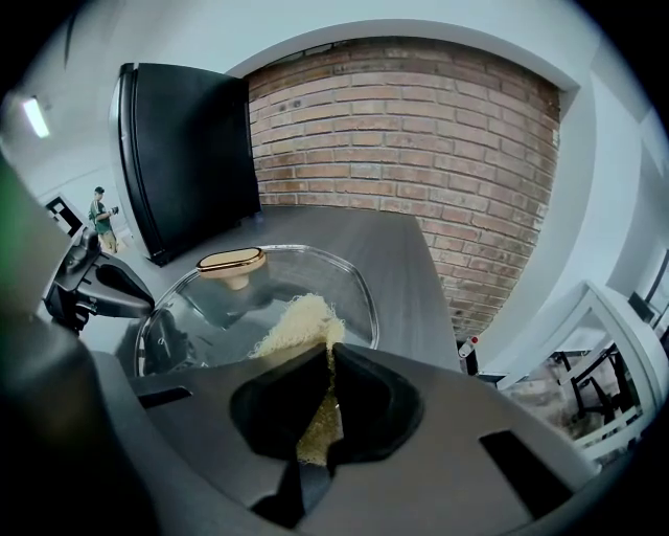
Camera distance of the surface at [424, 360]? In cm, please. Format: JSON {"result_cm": 11.9}
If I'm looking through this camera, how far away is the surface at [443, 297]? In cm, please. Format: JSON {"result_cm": 18.8}
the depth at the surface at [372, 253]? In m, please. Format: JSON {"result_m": 0.292}
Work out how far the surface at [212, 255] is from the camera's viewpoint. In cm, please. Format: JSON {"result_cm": 14.3}
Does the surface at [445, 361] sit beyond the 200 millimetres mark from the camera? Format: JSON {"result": false}
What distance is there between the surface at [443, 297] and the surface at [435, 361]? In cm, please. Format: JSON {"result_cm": 10.1}
